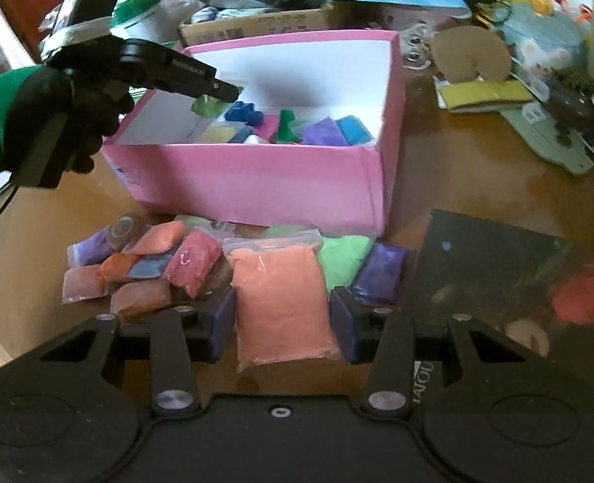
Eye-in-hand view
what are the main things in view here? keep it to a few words pink box, colorful little bags, dark flat item, table, gripper
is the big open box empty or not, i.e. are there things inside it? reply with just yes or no yes
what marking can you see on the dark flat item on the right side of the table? it has some pale lettering near its lower left edge.
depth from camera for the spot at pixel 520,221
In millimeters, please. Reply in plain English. The spot at pixel 520,221 has a depth from the camera of 300 millimetres.
